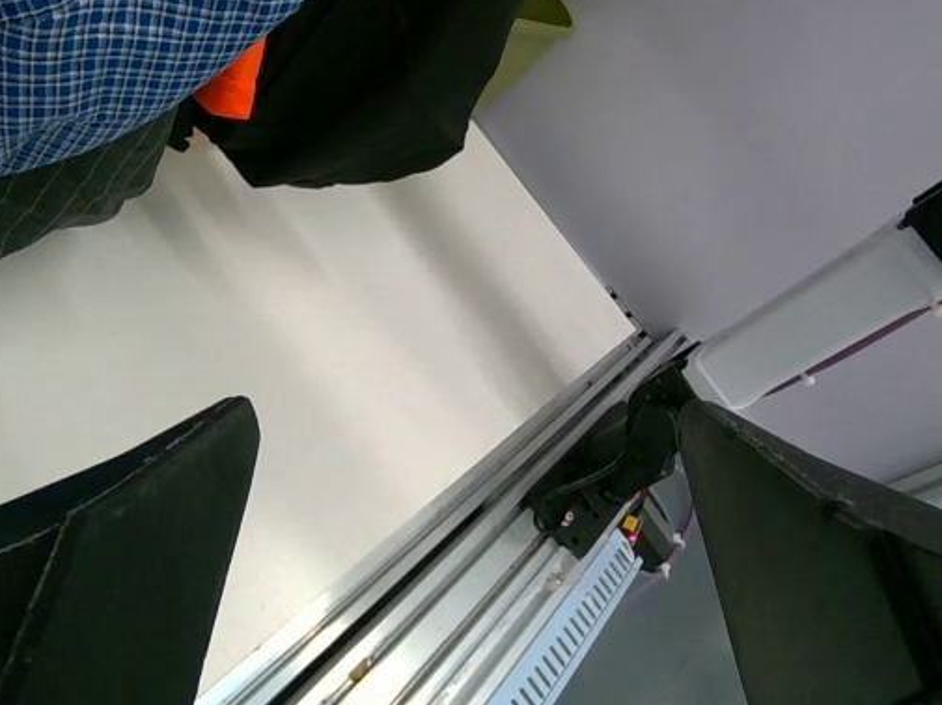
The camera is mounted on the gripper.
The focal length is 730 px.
<question>How far do the arm's fingertips sit from the shirt at x=66, y=0 in mm? Roughly is fine. Spell it out.</question>
<answer>one hundred sixty-five millimetres</answer>
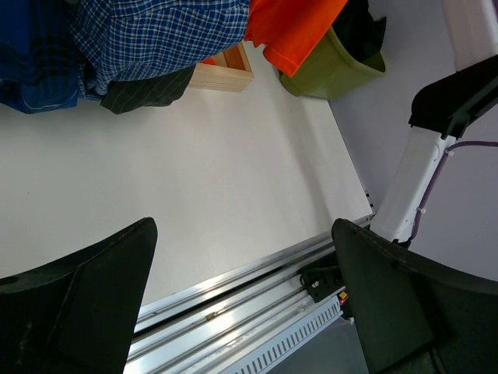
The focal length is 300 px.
<question>How far do the arm's fingertips sit from the shirt at x=138, y=39 in mm? Roughly is fine. Spell it out.</question>
<answer>one hundred sixty-four millimetres</answer>
